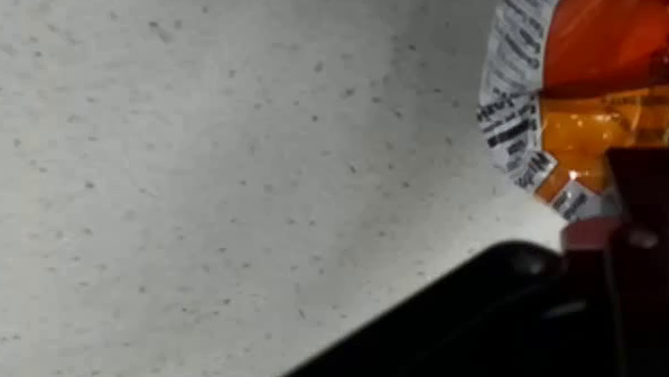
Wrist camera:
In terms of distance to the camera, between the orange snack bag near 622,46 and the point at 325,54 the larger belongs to the point at 325,54.
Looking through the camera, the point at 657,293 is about 10.3 centimeters away.
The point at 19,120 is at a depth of 22.6 centimeters.
